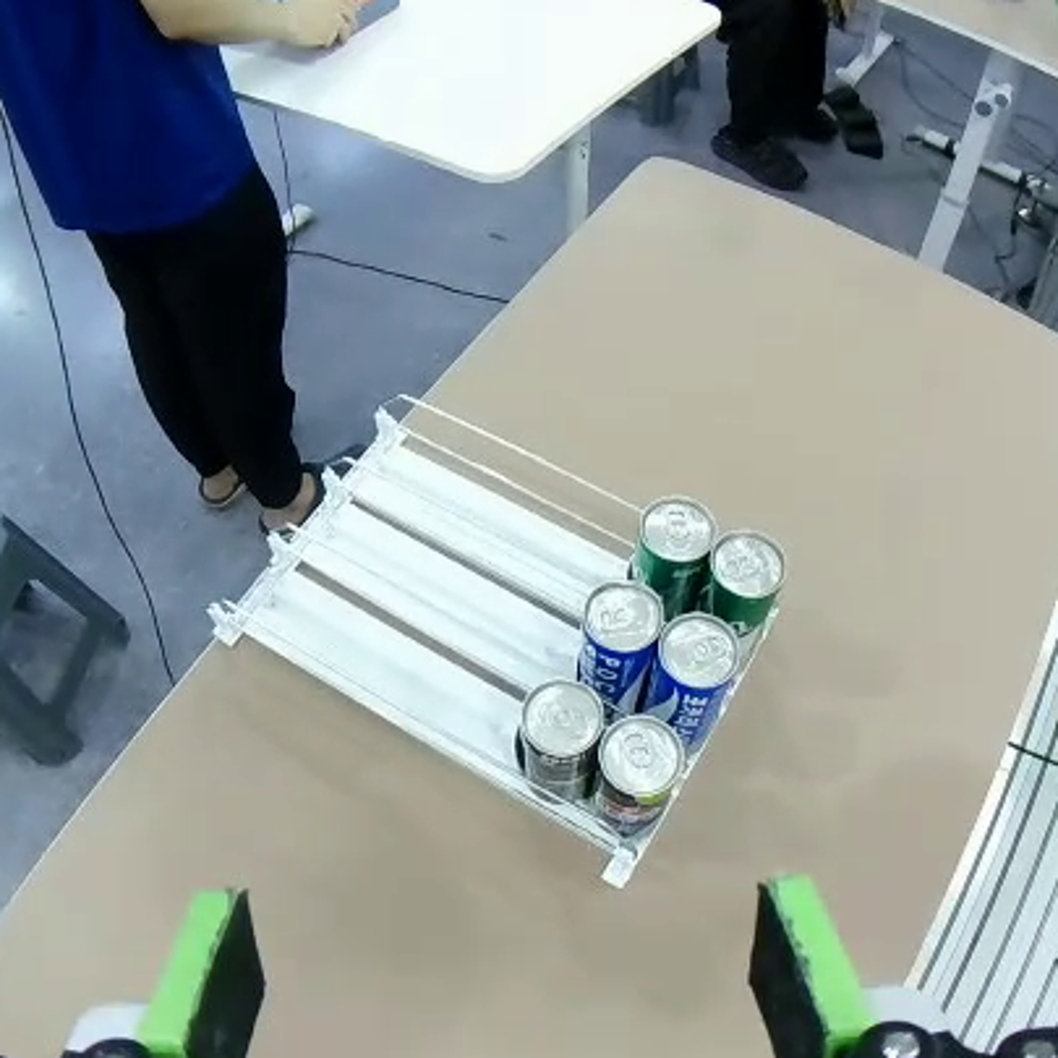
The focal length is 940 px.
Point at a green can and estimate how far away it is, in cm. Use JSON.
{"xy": [675, 529], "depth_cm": 61.8}
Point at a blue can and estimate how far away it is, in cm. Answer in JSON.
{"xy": [698, 654], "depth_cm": 57.4}
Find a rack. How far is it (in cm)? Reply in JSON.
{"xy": [432, 589], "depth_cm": 75.4}
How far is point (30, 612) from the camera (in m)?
1.74
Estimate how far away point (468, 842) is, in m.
0.67
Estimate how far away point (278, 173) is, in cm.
242.6
